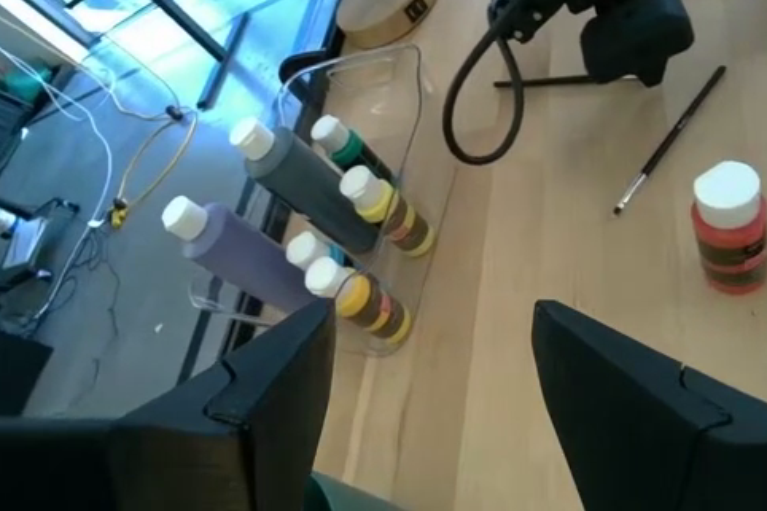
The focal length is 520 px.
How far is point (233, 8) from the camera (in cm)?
330.3
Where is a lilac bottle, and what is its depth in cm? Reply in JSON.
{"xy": [226, 247], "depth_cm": 39.4}
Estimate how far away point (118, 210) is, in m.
2.724
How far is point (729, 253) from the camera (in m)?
0.268
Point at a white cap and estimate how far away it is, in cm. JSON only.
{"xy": [728, 185], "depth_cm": 24.3}
